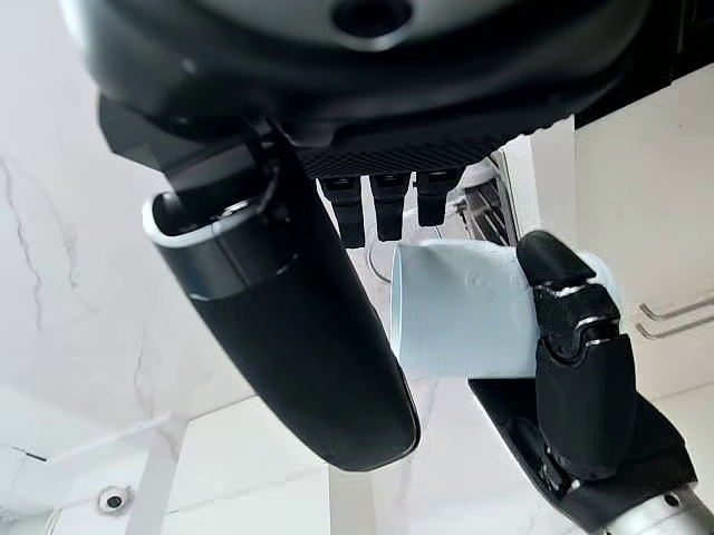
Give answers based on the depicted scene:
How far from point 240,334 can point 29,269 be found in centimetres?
114.6

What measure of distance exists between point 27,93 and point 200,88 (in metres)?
0.921

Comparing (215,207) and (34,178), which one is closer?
(215,207)

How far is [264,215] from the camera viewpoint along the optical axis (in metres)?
0.062

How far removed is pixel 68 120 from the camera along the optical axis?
2.227 ft

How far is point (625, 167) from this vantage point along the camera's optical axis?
1.290 ft

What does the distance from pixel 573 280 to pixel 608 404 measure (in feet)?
0.195

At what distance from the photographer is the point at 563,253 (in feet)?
0.432

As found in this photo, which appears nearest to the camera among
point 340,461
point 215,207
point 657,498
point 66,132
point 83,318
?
point 215,207

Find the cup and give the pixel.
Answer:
(456, 312)

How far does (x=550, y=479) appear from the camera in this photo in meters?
0.182

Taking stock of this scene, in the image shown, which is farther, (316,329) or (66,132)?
(66,132)

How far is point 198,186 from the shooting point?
0.201 ft

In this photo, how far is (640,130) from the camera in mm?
367

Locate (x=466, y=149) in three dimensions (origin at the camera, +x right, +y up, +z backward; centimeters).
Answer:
(2.4, 2.8, -7.4)

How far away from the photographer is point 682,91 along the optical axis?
1.125ft

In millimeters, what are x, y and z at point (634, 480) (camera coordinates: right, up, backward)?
(140, -102, -167)
